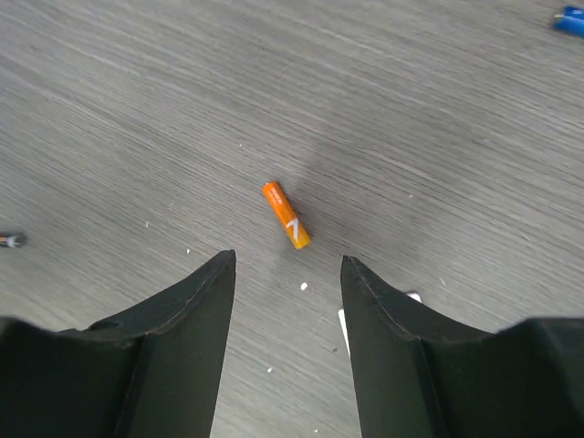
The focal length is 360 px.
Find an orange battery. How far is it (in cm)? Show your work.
Location: (297, 233)
Endpoints: (268, 184), (304, 246)
Apparent size = √((304 - 268)² + (246 - 184)²) = 72 px
True size ≈ 4.2 cm
Distance from the camera = focal length × true size / apparent size = 360 × 4.2 / 72 = 21.0 cm
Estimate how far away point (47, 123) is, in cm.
25.0
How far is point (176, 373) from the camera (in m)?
0.08
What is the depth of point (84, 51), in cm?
23.8
